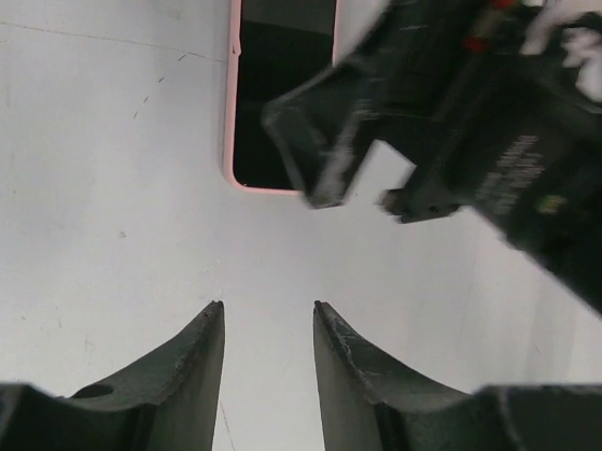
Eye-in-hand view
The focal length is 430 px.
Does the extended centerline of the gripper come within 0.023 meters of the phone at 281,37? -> Yes.
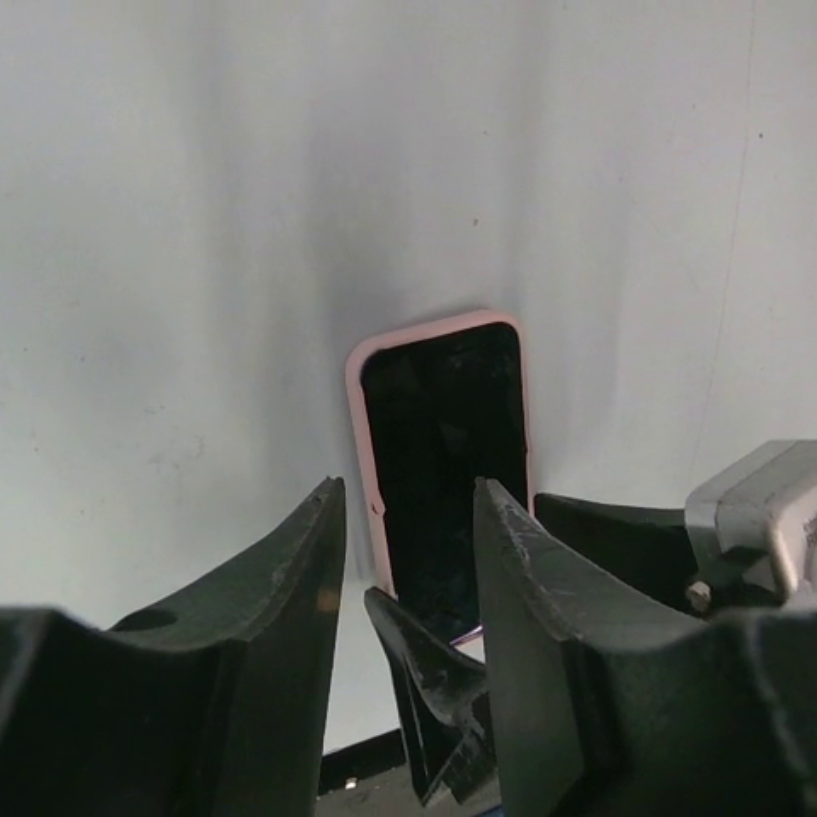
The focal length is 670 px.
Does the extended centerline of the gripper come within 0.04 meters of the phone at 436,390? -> No.
